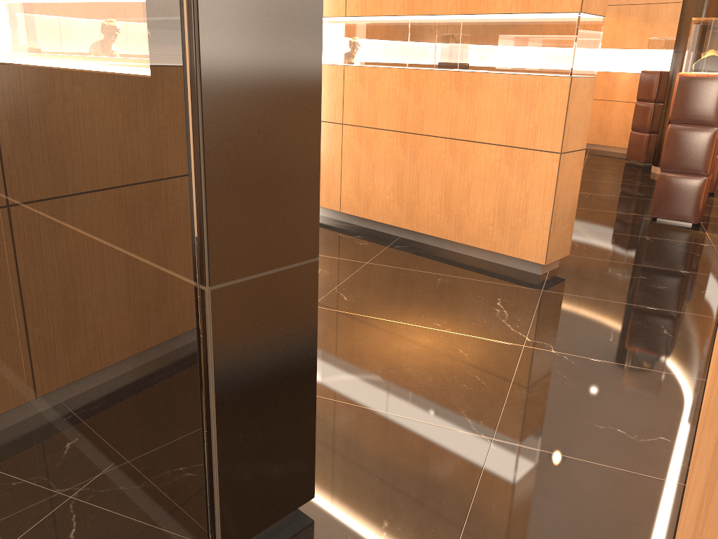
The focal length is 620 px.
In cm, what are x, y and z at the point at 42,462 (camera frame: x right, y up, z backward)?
(-68, -41, -133)

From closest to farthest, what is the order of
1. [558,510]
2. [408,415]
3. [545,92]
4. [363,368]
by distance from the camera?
[558,510] → [408,415] → [363,368] → [545,92]

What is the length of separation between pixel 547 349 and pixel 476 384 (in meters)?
0.64

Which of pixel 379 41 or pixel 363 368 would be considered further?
pixel 379 41

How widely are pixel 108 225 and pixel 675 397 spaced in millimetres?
2790

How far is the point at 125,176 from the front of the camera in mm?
1363

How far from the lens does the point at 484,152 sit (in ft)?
15.7

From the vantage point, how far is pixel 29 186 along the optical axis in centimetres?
118

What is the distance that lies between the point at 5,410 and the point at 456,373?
232cm

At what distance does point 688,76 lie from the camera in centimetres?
608

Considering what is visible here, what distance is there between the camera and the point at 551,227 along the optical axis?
455cm

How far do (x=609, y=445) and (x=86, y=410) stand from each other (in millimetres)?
2128

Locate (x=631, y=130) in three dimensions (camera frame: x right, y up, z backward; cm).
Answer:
(503, 256, -1149)

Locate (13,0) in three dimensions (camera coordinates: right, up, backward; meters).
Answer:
(-0.61, 0.47, -1.09)

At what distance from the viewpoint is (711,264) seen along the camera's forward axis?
5183 mm

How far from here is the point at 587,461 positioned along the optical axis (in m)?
2.53

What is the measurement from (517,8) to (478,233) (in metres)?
1.67

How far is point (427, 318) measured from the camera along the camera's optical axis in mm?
3869

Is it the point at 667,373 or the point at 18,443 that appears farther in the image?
the point at 667,373

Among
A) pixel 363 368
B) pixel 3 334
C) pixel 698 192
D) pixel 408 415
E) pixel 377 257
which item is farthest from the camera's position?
pixel 698 192

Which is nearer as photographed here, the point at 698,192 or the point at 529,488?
the point at 529,488

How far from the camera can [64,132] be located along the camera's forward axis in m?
1.22

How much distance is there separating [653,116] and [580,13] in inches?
272
